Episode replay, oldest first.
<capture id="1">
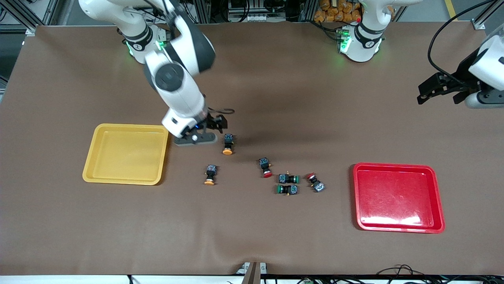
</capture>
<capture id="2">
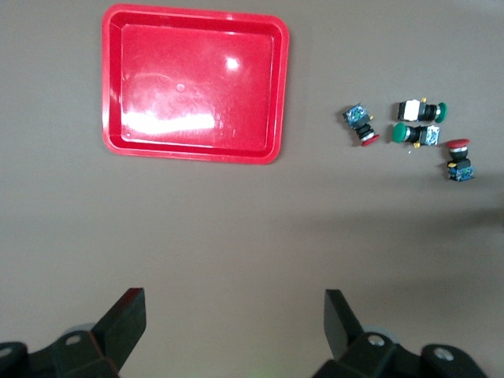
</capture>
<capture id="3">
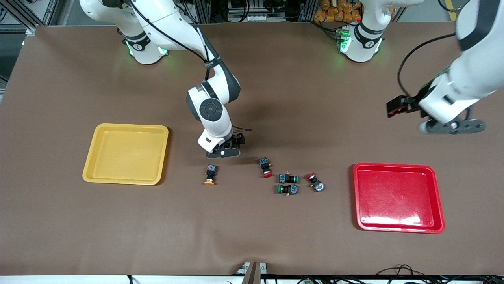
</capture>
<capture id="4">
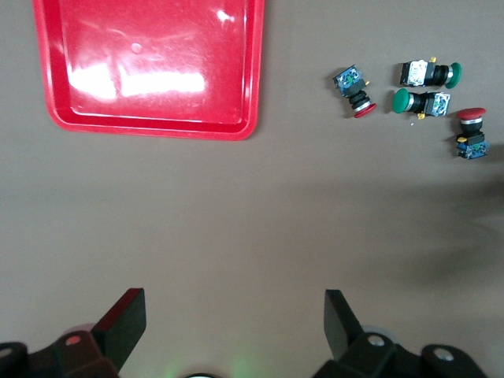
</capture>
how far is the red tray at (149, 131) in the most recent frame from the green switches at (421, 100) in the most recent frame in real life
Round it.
44 cm
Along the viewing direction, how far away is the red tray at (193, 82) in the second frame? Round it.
58 cm
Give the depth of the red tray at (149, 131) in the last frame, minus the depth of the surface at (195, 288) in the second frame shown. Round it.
-16 cm
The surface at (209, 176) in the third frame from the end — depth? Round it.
61 cm
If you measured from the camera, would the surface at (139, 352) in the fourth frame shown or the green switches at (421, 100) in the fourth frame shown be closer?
the green switches at (421, 100) in the fourth frame shown
